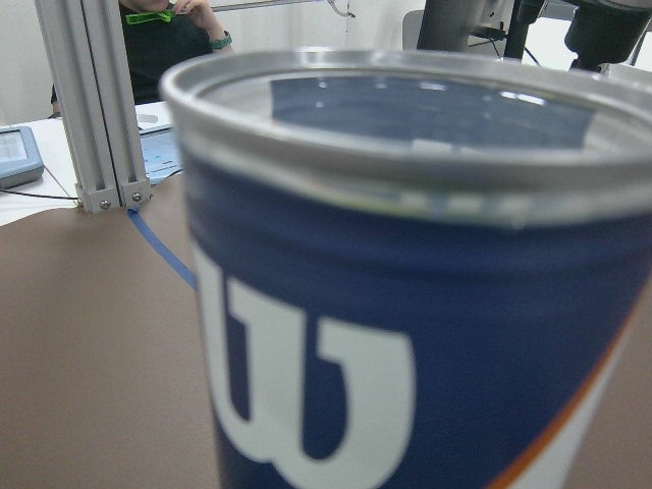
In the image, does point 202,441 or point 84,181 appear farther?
point 84,181

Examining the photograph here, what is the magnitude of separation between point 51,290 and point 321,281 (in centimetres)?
32.8

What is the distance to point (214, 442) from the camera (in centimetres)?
26.9

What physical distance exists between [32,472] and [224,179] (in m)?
0.215

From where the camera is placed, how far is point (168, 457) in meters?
0.262

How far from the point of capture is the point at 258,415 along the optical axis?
154 mm

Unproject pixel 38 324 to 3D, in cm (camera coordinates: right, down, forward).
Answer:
(-21.1, 5.7, 34.5)

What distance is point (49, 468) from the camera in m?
0.253

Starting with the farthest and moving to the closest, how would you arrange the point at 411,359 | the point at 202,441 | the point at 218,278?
the point at 202,441, the point at 218,278, the point at 411,359

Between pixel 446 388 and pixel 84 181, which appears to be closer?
pixel 446 388

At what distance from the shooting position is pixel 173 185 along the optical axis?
0.543m

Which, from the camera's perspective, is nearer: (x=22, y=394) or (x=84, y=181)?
(x=22, y=394)

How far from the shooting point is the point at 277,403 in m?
0.148

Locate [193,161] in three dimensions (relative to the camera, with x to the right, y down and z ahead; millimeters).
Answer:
(-45, -29, 159)

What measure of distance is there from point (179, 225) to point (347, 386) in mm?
374

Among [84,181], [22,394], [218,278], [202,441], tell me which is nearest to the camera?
[218,278]

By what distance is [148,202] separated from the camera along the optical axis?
1.661ft

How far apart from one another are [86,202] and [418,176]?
1.412 ft

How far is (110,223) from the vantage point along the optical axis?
1.535 feet

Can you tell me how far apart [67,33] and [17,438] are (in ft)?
1.062

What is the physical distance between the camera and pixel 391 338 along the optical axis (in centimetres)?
13.4

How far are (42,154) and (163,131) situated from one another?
0.729ft

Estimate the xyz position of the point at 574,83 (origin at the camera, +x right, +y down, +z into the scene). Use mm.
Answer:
(148, -98, 282)
